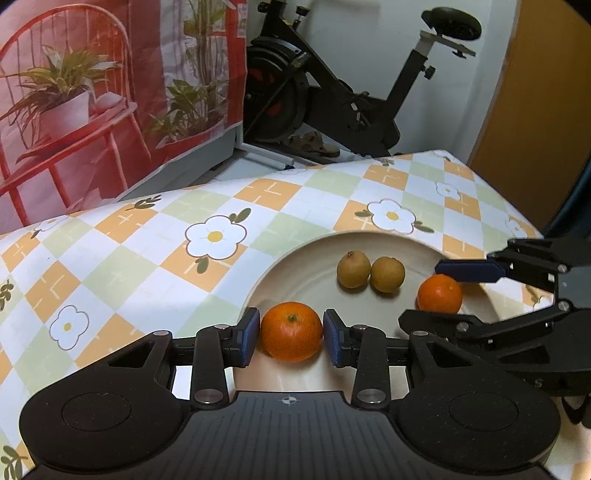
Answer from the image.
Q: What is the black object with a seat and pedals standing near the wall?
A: It is an exercise bike.
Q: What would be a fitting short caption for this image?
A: Robot gripper reaching for fruit
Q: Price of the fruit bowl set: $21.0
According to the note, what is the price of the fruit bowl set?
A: $21.0
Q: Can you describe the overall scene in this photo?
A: A black robotic gripper reaches over a round plate holding orange citrus fruits and small brownish fruits. The plate sits on a checkered tablecloth with a flower pattern. An exercise bike and a printed picture of potted plants are in the background.
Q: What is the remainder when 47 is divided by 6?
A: The remainder is 5.
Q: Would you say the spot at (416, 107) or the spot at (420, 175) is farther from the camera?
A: spot at (416, 107)
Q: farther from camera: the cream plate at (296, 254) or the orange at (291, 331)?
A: cream plate
